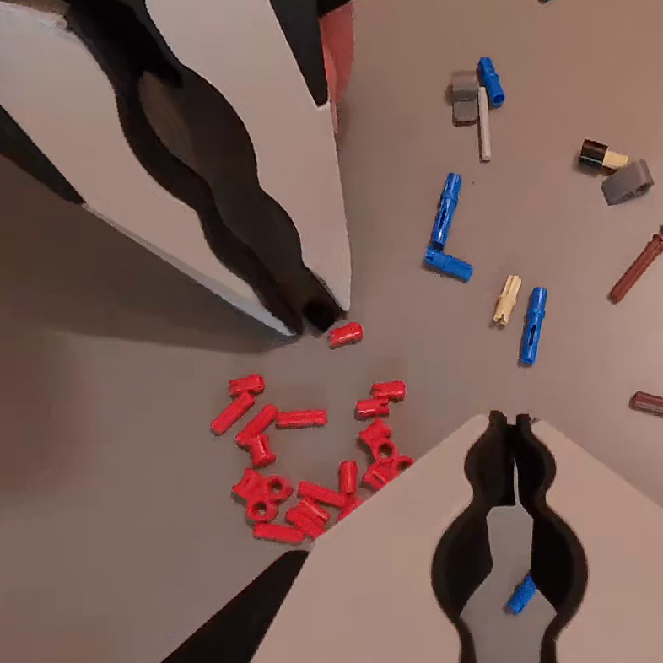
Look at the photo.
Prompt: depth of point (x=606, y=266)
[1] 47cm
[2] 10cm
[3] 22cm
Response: 3

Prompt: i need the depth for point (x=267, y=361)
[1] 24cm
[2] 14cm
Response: 1

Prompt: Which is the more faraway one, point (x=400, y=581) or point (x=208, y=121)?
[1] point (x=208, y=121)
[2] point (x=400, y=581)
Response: 1

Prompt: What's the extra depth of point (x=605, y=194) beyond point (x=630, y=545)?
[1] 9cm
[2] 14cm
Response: 2

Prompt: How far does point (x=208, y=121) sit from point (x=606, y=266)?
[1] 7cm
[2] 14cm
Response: 2

